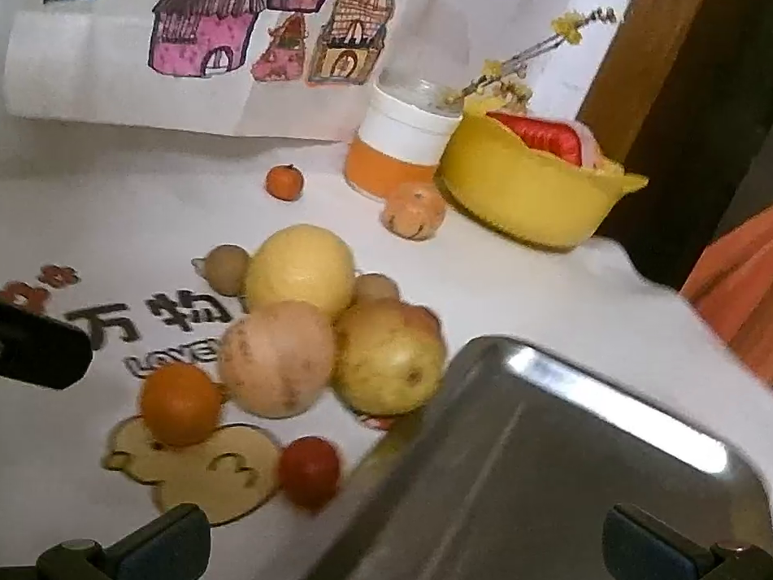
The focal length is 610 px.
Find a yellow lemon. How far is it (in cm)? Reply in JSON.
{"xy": [301, 263], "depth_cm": 27.7}
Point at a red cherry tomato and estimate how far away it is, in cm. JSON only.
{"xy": [310, 461], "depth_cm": 21.6}
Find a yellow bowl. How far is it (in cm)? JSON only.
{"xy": [545, 200], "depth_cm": 51.4}
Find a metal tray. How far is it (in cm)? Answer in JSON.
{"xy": [460, 556], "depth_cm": 22.6}
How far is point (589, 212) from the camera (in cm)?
53.0
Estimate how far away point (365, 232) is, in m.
0.452
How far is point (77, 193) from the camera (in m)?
0.334
